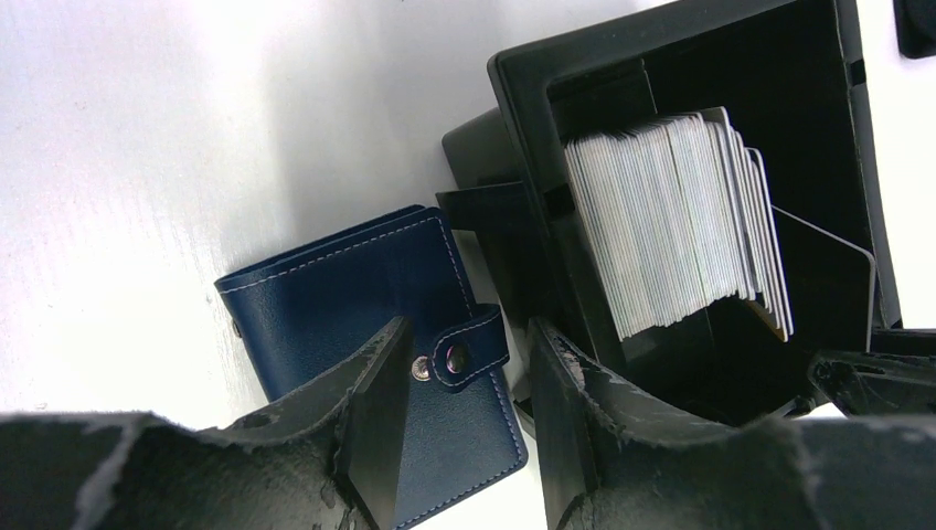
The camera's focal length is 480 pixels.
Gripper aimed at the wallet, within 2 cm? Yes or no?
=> no
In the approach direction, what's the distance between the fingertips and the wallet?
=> 0.7 cm
